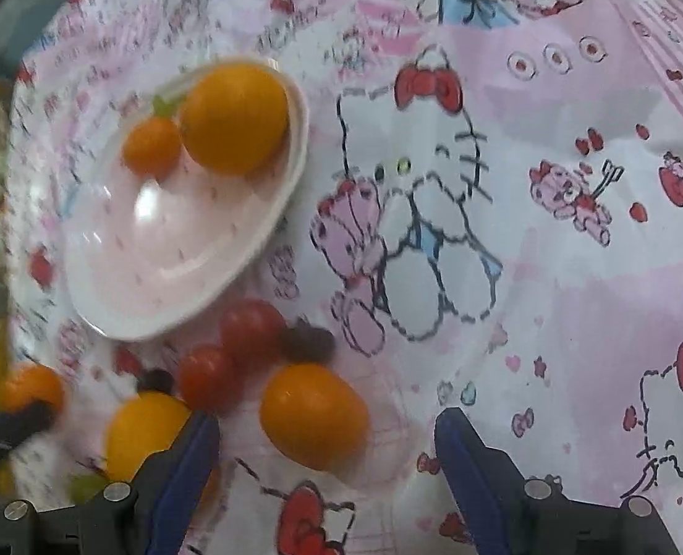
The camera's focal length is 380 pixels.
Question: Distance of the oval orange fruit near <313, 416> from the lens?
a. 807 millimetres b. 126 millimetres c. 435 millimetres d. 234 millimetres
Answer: b

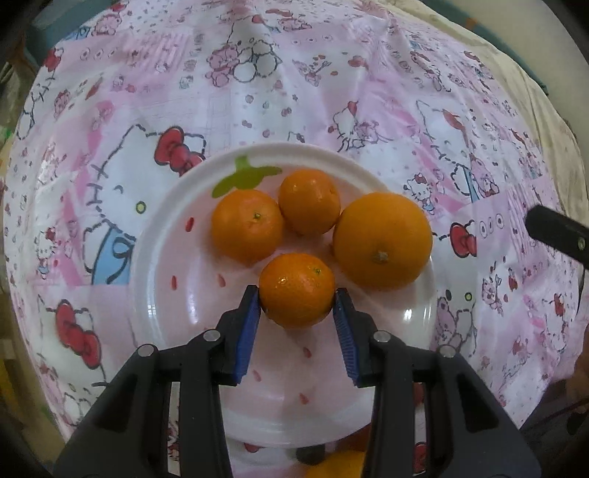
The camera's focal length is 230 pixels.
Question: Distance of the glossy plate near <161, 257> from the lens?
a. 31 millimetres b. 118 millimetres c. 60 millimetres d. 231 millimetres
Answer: b

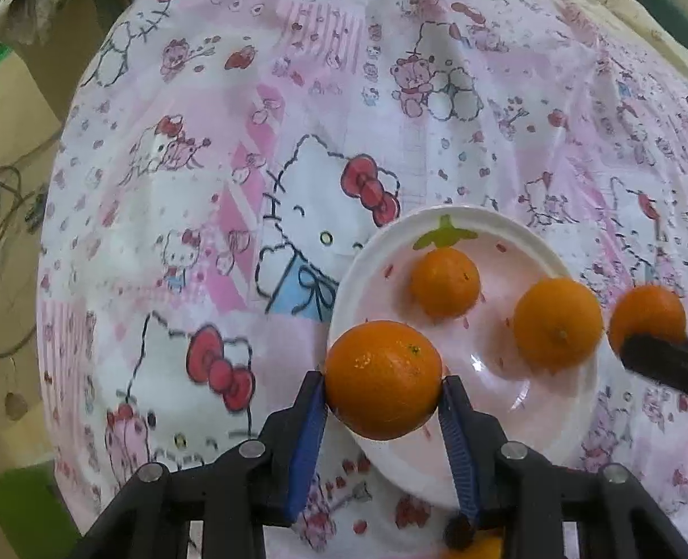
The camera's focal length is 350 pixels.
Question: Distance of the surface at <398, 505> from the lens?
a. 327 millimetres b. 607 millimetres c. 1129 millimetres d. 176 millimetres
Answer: d

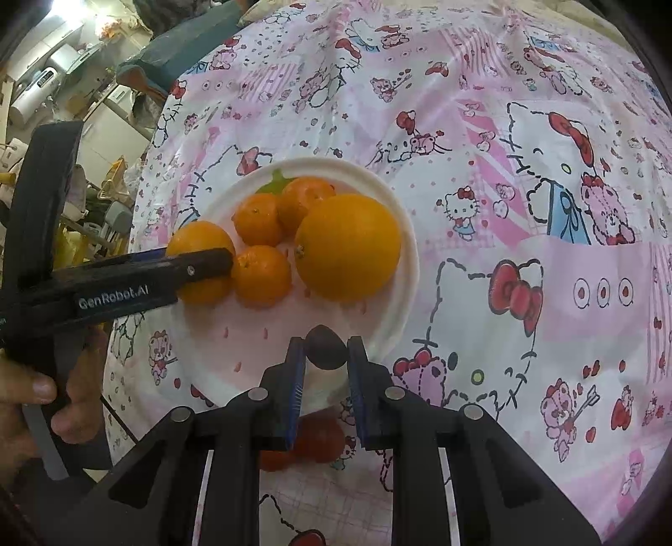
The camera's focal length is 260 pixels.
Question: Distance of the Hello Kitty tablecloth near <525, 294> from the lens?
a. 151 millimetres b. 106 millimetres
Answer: b

